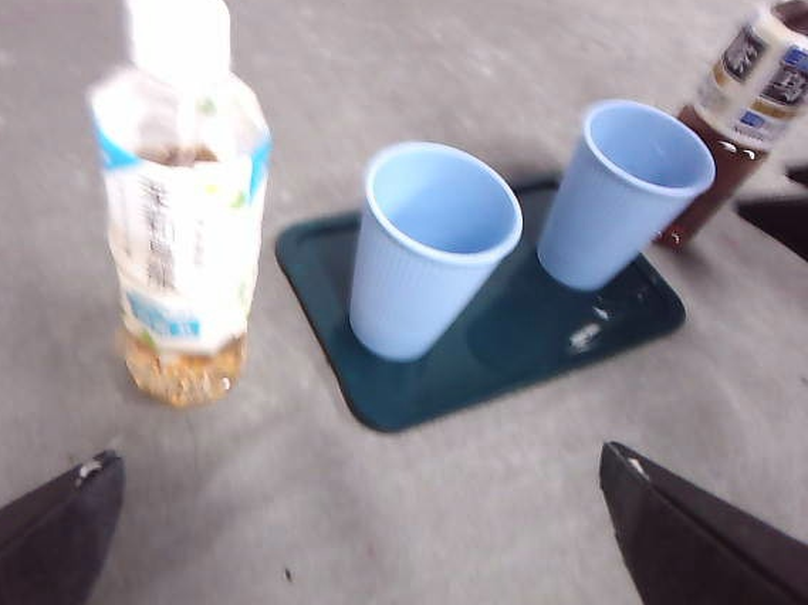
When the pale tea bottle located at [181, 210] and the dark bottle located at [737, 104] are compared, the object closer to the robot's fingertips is the pale tea bottle.
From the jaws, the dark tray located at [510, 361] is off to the right as seen in the photo.
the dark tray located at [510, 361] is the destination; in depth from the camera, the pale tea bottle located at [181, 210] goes farther
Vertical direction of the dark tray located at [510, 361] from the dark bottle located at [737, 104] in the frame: down
